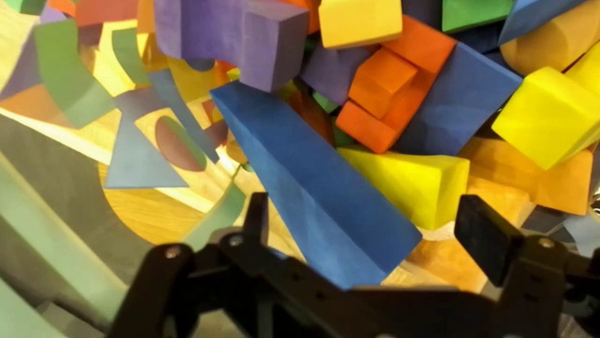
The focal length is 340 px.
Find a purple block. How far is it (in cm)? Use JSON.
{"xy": [328, 72], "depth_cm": 20.6}
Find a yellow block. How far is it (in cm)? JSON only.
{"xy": [361, 22], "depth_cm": 15.8}
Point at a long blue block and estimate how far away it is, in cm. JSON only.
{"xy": [532, 18], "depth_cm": 16.1}
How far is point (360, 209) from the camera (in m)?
0.180
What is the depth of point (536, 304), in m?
0.081
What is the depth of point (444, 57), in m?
0.177
